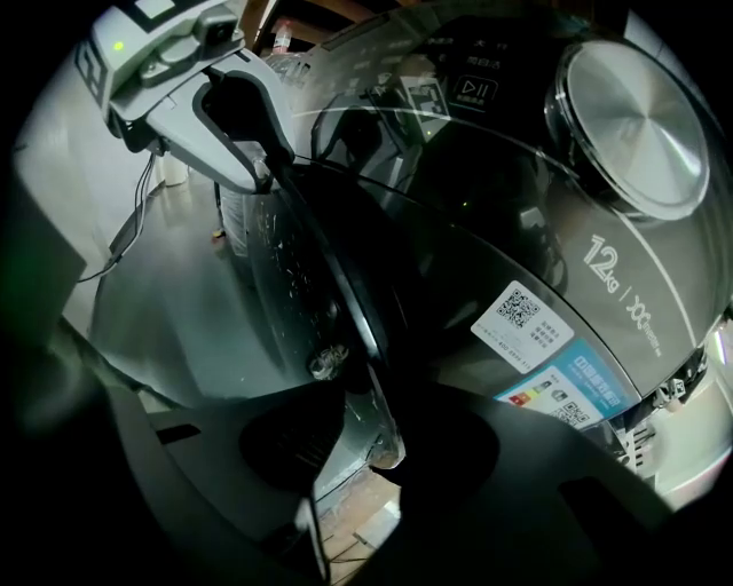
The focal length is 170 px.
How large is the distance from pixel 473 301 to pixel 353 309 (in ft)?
0.23

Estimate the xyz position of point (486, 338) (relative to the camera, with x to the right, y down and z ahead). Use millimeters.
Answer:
(58, 22, 76)

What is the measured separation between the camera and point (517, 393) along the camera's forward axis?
70 millimetres

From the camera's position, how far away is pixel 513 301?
0.208ft

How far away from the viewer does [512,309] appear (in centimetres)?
6.5

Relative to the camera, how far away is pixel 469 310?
0.261ft

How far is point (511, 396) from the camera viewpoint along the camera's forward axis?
0.07 m

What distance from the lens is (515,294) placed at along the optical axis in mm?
62

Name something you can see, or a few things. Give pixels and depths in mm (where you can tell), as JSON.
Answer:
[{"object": "chrome dial", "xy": [636, 125]}, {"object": "door", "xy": [344, 285]}, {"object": "printed label", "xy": [522, 321], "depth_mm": 62}]

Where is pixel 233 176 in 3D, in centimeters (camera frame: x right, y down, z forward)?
(-9.9, -8.5, 9.0)

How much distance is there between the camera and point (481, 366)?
0.08 metres

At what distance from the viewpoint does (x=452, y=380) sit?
96 millimetres
